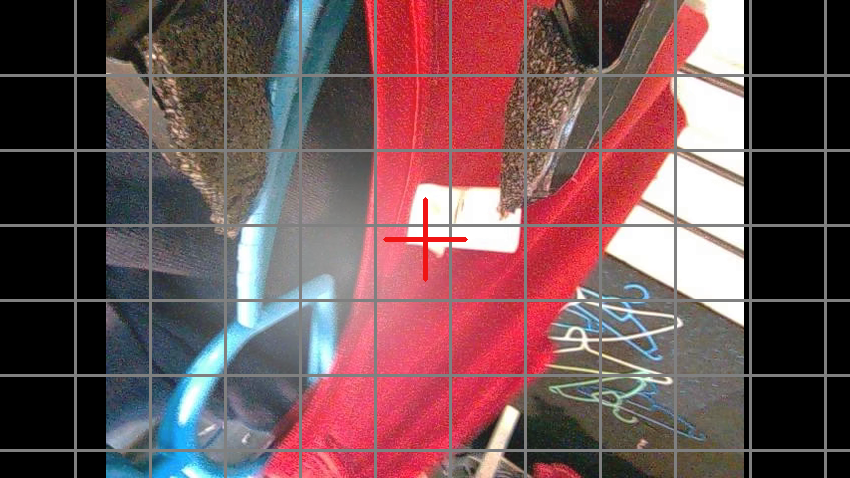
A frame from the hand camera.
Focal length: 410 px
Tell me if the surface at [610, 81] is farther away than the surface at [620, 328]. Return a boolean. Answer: false
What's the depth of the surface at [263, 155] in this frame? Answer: approximately 0.092 meters
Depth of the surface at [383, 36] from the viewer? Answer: approximately 0.115 meters
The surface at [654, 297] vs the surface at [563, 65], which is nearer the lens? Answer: the surface at [563, 65]
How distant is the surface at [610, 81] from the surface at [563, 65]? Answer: approximately 0.008 meters
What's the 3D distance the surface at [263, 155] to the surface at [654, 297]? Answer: approximately 0.993 meters
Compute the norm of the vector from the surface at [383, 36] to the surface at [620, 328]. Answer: approximately 1.043 meters
